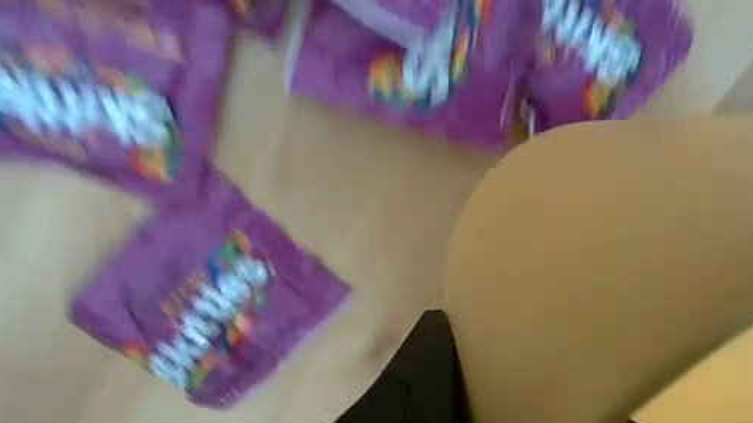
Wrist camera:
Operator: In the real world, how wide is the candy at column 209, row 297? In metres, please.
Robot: around 0.070 m
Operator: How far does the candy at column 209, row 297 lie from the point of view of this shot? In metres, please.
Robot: around 0.174 m
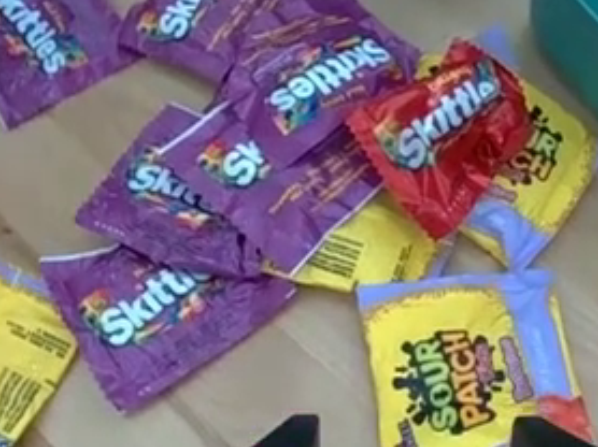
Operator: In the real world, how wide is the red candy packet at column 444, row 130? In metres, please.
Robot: around 0.067 m
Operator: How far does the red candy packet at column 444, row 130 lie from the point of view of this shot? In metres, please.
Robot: around 0.260 m
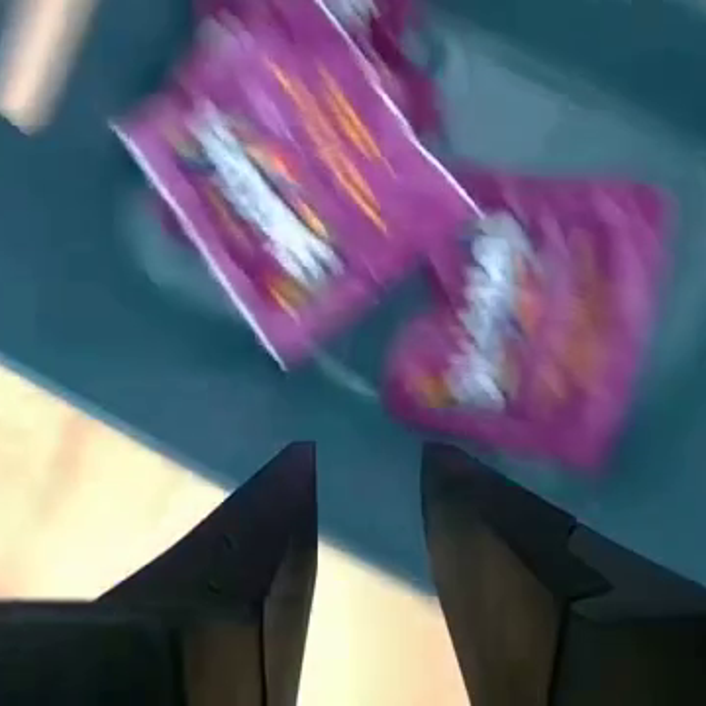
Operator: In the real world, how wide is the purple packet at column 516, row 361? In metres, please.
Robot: around 0.066 m
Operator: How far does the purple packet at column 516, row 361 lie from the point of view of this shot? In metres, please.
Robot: around 0.193 m
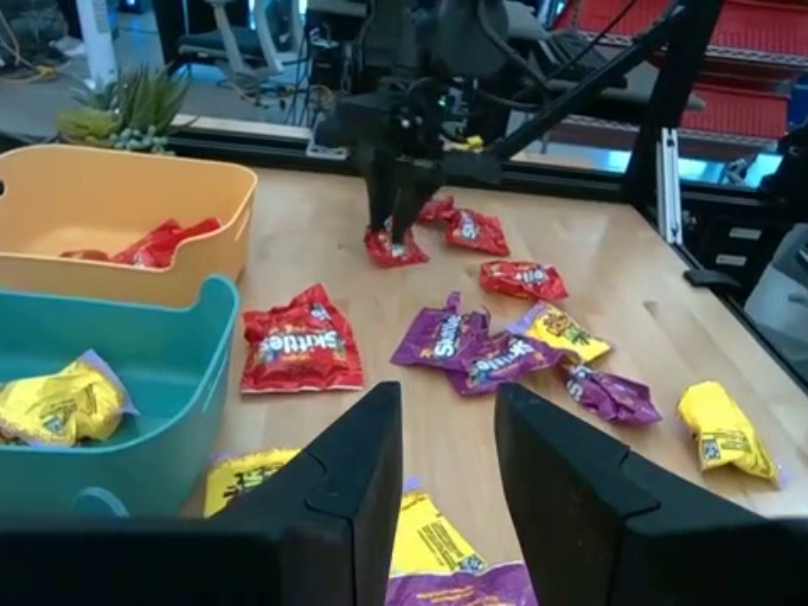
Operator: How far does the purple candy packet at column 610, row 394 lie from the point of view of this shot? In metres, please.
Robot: around 0.384 m
